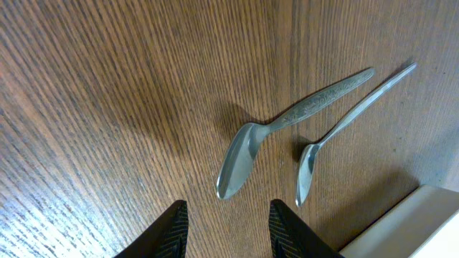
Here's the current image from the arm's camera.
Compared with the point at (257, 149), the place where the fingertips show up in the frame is lower.
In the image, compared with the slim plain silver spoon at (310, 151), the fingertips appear lower.
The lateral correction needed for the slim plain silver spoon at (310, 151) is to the right.
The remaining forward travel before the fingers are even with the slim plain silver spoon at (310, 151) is 6 cm.
